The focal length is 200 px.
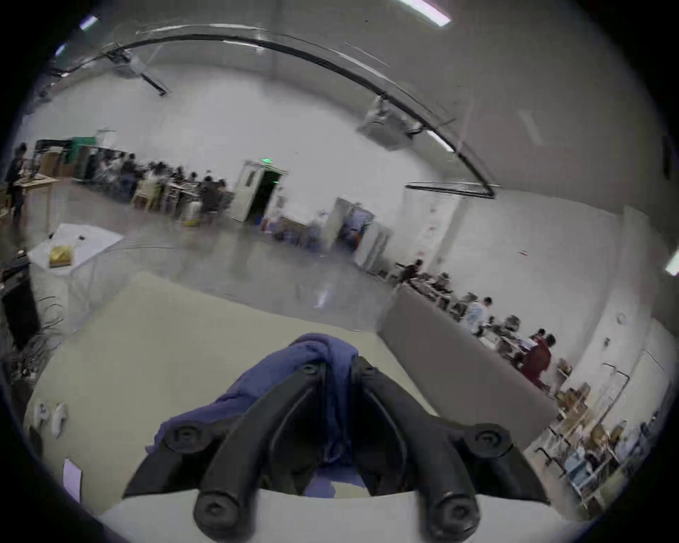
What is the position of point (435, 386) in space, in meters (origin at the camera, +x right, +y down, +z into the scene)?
(0.594, 0.711, 1.026)

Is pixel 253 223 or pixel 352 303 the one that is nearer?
pixel 352 303

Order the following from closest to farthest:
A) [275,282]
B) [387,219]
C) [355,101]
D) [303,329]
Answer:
1. [303,329]
2. [275,282]
3. [355,101]
4. [387,219]

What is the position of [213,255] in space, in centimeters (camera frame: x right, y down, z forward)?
(-211.7, -29.4, 294.2)

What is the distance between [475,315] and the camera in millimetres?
3170

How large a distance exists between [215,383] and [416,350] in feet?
3.997

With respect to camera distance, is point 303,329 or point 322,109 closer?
point 303,329

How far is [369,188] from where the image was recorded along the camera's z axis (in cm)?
714.2

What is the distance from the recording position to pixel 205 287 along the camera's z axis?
2.018 metres

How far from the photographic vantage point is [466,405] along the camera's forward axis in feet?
2.621

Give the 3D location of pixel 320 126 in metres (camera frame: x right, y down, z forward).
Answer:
(-0.645, -5.093, 5.760)

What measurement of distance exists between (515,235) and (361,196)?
221.86 inches

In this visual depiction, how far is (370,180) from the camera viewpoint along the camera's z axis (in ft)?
23.082

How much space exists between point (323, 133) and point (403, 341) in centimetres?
708.5

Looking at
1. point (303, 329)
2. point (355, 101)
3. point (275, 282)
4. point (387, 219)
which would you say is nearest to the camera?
point (303, 329)

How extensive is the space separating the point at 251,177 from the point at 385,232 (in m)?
4.981

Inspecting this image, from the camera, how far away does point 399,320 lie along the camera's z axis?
1.500 metres

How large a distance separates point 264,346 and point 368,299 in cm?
355.5

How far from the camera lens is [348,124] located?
5.967 metres

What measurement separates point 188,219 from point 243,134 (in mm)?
3773

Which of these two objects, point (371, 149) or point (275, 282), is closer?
point (275, 282)

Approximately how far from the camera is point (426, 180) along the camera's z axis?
7602 millimetres

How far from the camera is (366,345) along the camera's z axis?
4.817ft
